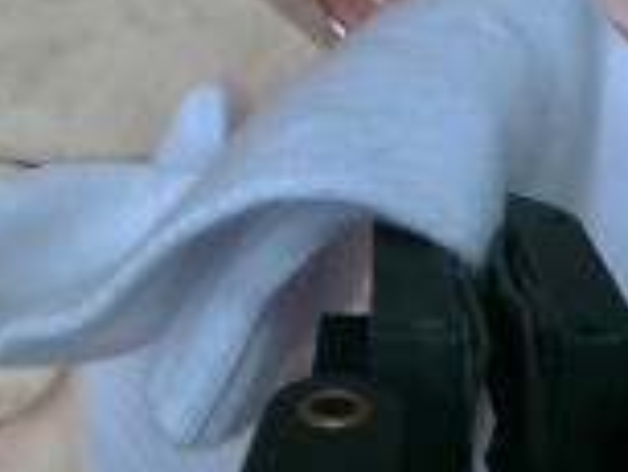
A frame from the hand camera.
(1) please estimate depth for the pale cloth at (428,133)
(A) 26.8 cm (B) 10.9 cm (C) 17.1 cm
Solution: B
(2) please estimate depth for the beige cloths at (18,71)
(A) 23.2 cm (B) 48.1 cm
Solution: A
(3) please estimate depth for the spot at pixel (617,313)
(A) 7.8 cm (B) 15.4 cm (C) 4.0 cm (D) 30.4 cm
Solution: A
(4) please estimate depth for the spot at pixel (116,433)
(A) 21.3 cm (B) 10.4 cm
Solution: A
